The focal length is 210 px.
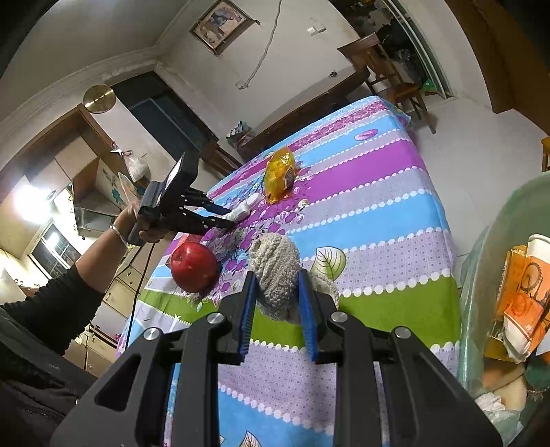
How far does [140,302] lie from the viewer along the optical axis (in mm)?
538

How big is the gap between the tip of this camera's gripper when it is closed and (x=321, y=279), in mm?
33

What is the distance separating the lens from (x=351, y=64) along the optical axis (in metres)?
1.45

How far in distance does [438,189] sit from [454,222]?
0.27 metres

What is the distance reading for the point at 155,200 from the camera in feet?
0.97

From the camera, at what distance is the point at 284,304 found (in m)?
0.12

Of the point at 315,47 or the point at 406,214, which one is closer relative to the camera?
the point at 406,214

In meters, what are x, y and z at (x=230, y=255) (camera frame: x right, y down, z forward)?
(-0.076, 0.045, 0.335)

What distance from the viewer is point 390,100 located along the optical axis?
1063 mm

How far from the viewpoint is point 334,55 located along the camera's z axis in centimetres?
144.1

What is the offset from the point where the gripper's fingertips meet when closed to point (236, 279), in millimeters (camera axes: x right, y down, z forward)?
(-56, 32, 144)

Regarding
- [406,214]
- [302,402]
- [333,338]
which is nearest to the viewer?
[333,338]

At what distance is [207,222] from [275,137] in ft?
3.05

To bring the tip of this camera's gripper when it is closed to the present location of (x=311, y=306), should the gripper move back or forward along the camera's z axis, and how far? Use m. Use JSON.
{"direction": "back", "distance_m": 0.043}

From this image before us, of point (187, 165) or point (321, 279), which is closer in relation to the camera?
point (321, 279)

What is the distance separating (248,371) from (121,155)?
69.21 inches

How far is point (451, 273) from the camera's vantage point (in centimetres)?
10.4

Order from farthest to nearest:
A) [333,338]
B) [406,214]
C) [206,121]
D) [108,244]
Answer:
1. [206,121]
2. [108,244]
3. [406,214]
4. [333,338]

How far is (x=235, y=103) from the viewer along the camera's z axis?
6.905 ft

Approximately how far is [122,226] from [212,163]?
1757mm

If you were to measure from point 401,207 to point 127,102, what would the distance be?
2.38 metres

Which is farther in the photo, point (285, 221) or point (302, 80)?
point (302, 80)

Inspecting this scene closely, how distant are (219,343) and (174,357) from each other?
0.065 ft

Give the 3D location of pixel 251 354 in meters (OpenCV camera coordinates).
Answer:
(-0.024, 0.118, 0.169)

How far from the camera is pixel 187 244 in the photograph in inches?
12.05

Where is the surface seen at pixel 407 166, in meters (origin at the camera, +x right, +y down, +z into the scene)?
(0.149, -0.069, 0.200)

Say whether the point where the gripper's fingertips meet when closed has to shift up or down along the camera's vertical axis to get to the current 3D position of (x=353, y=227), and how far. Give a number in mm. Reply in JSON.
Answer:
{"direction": "up", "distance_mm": 37}
